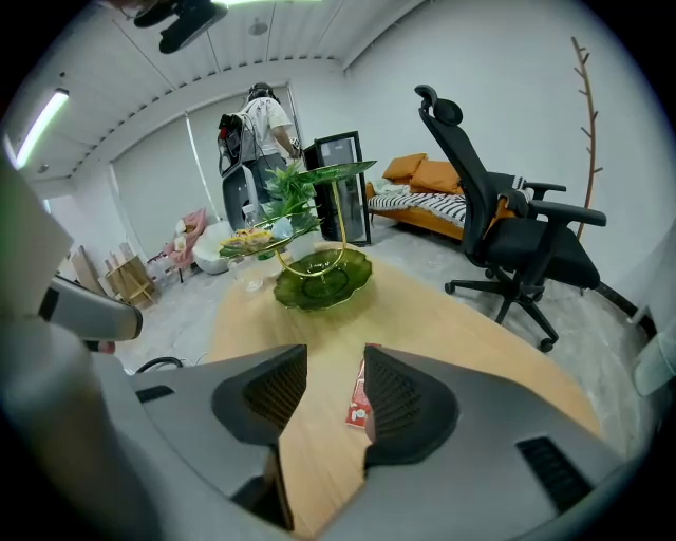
Query: How much distance separates the camera from the red packet seen at x=360, y=399? [centimetres] Just the number.
Result: 16.6
Query: Estimate the camera's range to the person seen at x=259, y=133. [centimetres] Just the number.
Result: 84.1
Query: How far off is point x=470, y=278 from whoever took this picture? [centimetres] Just the number.
Result: 90.4
Query: Distance between point x=343, y=340 and the red packet seen at x=360, y=399 please
[centimetres] Just the number.
Result: 10.5
Query: Camera distance of point x=343, y=340? [centimetres] Just the number.
Result: 26.1
Query: Point x=393, y=156 and point x=242, y=134: which is further from the camera?
Result: point x=393, y=156
Query: am i right that point x=445, y=284 is further from camera than point x=279, y=176
Answer yes or no.
Result: yes
